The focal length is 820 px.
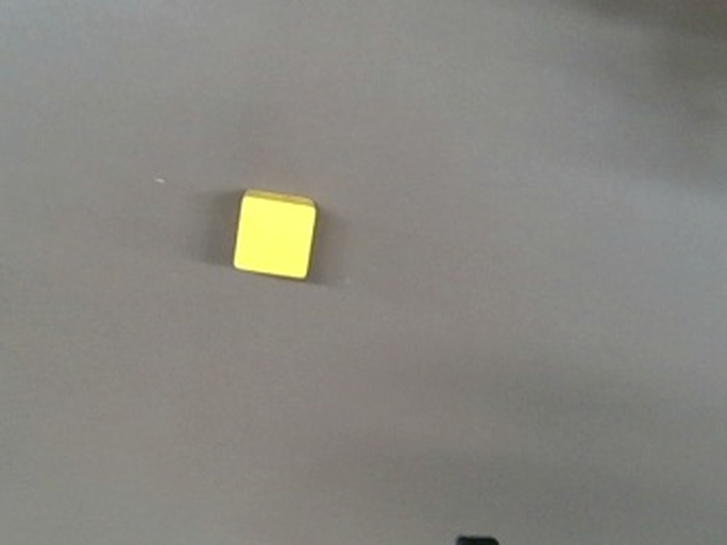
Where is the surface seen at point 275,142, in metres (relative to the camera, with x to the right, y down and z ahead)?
(-0.063, -0.093, 0.579)

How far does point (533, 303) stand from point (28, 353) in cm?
37.8

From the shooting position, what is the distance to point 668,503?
26.04 inches

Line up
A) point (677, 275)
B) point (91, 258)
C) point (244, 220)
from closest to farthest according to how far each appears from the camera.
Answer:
1. point (244, 220)
2. point (91, 258)
3. point (677, 275)

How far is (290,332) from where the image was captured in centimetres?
60.7

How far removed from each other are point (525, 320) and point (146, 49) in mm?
337

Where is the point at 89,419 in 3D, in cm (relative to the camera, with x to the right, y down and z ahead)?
(-20.9, 11.2, 60.7)

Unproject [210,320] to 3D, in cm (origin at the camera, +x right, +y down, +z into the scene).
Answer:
(-11.4, 3.5, 60.0)

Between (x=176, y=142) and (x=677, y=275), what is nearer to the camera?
(x=176, y=142)

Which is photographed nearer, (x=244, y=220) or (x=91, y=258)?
(x=244, y=220)

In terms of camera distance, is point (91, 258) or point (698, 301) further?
point (698, 301)

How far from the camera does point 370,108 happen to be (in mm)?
581

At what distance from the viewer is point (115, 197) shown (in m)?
0.575

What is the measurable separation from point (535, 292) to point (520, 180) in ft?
0.274

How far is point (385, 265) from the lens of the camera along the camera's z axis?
0.604m

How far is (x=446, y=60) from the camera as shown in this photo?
579 millimetres

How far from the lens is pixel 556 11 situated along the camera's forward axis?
580 mm

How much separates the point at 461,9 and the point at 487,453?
328 millimetres

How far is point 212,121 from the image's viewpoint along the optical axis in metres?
0.572

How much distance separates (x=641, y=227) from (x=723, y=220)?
60 millimetres

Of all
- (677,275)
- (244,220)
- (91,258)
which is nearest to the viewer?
(244,220)

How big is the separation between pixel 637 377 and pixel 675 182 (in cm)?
14.7

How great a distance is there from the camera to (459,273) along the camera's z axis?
0.610 metres
